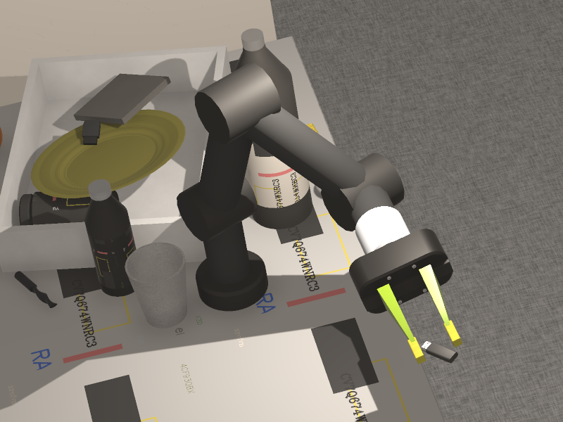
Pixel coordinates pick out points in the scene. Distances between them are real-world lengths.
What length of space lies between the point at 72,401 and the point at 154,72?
2.151ft

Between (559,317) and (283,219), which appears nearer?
(283,219)

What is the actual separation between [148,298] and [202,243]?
153mm

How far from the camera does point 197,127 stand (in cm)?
365.6

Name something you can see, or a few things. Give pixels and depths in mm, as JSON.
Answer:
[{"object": "cup", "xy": [159, 283], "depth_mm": 3266}, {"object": "plug", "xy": [91, 131], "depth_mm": 3577}]

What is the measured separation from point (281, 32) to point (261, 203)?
1.794 metres

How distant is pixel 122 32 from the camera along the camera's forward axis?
4084mm

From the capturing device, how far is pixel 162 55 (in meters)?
3.686

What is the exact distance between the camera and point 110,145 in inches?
140.23

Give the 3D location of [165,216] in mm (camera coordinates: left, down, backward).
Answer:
(167, 9, -3509)

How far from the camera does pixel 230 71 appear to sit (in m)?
3.707

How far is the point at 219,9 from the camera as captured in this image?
409.8cm

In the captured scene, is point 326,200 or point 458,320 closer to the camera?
point 326,200

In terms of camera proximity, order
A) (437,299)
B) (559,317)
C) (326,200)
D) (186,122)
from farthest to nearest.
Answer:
1. (559,317)
2. (186,122)
3. (326,200)
4. (437,299)

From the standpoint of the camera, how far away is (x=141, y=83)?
11.935ft

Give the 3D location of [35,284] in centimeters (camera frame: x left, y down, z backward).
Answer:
(34.4, 10.3, -342.5)

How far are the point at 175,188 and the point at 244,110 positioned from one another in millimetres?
548

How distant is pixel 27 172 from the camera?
3.597 meters
